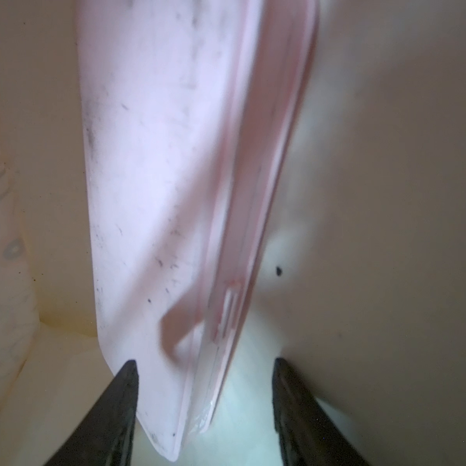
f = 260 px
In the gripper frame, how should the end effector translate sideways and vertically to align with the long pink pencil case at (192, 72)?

Left by 3 millimetres, up by 91 millimetres.

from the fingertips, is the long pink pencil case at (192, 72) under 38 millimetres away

Nope.

